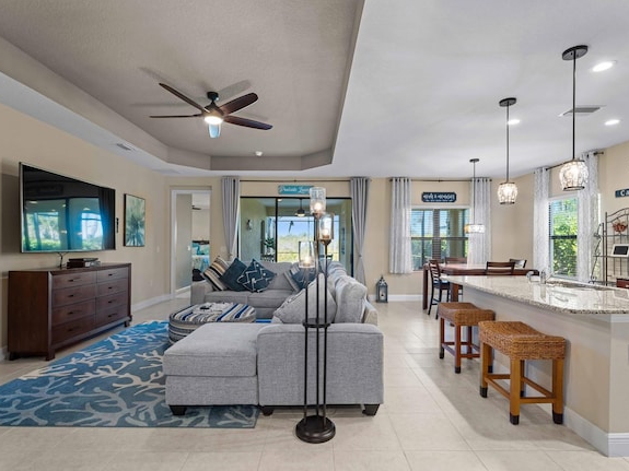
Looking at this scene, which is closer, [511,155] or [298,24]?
[298,24]

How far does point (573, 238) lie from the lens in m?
5.80

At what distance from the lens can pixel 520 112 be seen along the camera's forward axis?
12.1 feet

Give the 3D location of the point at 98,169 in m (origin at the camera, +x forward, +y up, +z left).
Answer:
(5.07, 0.99, 3.27)

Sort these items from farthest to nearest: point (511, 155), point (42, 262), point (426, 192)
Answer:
1. point (426, 192)
2. point (511, 155)
3. point (42, 262)

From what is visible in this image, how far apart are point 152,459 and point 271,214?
5.96 m

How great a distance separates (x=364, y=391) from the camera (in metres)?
2.30

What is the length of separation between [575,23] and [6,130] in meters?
5.20

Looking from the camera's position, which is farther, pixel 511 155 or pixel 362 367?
pixel 511 155

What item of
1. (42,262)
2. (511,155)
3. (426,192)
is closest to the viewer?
(42,262)

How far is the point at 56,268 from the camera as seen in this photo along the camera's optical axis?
13.3 ft

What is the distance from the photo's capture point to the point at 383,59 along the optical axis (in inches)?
104

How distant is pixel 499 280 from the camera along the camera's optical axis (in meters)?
3.37

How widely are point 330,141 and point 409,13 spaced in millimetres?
3667

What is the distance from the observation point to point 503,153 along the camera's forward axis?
17.6 ft

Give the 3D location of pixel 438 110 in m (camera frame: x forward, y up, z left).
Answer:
(3.69, 1.39, -1.38)

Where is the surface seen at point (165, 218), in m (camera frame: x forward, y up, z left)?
(7.20, 0.37, 3.23)

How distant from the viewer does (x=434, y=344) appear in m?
4.05

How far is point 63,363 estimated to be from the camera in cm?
335

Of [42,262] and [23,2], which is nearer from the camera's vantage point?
[23,2]

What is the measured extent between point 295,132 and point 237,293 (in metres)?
2.69

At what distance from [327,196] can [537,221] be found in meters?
4.27

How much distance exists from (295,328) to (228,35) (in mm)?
2462
